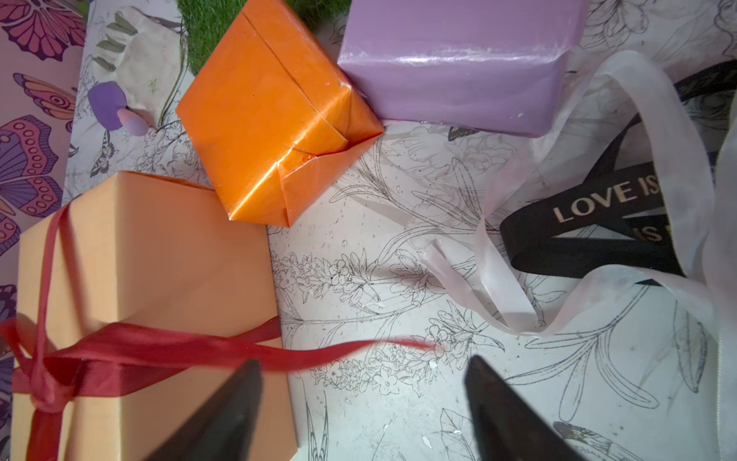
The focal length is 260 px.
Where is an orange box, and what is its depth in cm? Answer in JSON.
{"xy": [280, 122], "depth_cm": 19.1}
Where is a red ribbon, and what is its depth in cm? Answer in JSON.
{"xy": [121, 359], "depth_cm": 15.3}
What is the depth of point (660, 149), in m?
0.147
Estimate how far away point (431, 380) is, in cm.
20.7
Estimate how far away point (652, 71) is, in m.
0.156
